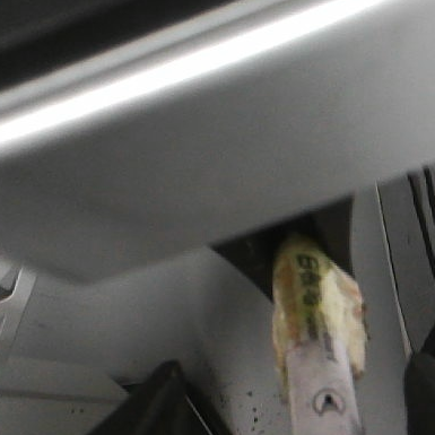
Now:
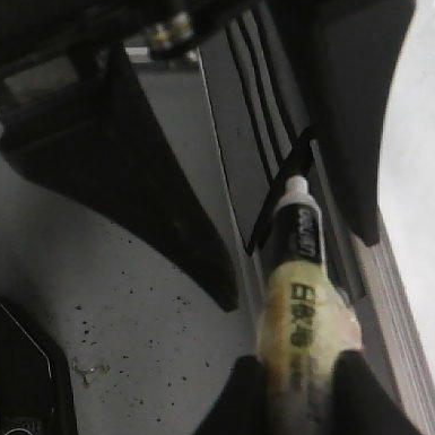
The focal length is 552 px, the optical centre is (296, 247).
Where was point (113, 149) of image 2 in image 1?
moved
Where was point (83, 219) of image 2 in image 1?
[258, 306]
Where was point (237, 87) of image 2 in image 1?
[409, 197]
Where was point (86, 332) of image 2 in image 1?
[255, 420]
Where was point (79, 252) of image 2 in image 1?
[253, 338]
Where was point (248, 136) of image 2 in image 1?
[419, 248]
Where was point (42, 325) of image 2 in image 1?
[216, 409]
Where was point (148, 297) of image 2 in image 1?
hidden
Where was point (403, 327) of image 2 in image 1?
out of view
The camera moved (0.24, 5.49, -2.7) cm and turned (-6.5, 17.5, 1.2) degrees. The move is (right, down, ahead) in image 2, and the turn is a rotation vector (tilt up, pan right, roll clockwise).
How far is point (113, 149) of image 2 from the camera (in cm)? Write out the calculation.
In image 1: it moved, so can't triangulate
Depth ≈ 10.7 cm
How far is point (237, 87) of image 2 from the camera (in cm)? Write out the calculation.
In image 1: (409, 197)
Lens distortion: small
Without the rotation = (409, 197) rotated by (6.5, -17.5, -1.2) degrees = (237, 133)
Parallax in y = 133 − 87 = 46 px
Pixels from centre = 133 − 247 = -114 px
Depth = (focal length × move down − pixels from centre × move ahead) ÷ parallax = (552 × 5.49 − (-114) × (-2.7)) ÷ 46 = (3030.48 − 307.8) ÷ 46 = 2722.68 ÷ 46 = 59.2 cm
